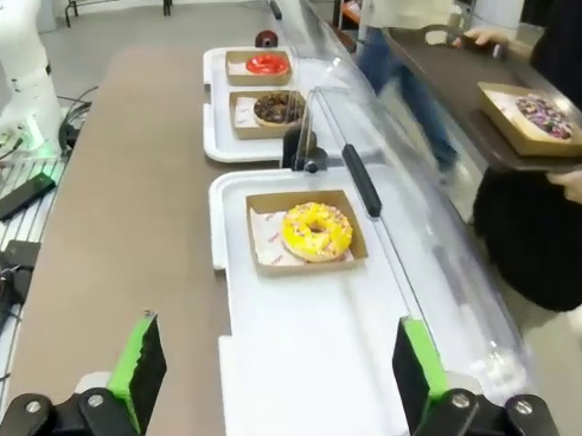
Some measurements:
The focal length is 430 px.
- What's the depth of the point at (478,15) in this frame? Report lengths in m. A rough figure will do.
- approx. 2.81m
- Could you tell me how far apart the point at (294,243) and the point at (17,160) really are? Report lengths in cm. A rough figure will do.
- approx. 77cm
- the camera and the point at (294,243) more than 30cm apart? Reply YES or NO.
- YES
